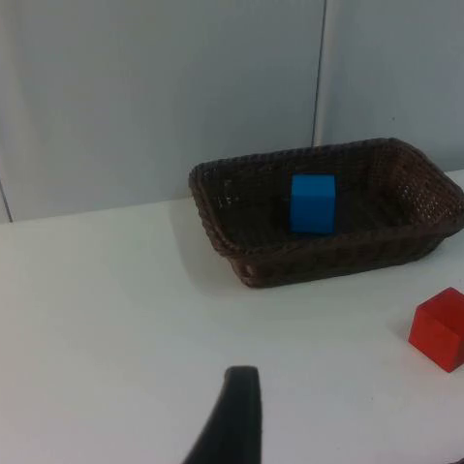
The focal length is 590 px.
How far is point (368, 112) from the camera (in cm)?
77.5
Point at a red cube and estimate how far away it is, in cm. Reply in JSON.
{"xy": [450, 328], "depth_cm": 53.2}
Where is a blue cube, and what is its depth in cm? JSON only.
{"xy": [312, 202], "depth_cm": 66.6}
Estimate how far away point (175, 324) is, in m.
0.607
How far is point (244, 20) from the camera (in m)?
0.661
